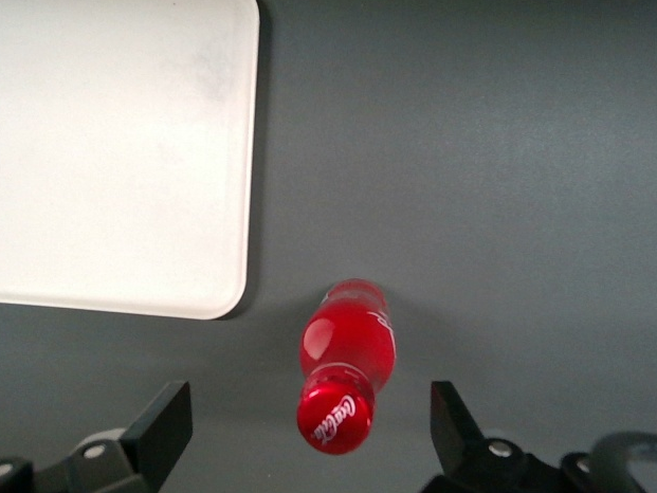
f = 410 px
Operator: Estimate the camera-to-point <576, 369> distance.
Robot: 31.2 centimeters
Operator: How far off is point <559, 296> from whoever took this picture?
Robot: 31.0 centimeters
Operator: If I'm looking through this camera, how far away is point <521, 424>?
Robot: 31.7 centimeters
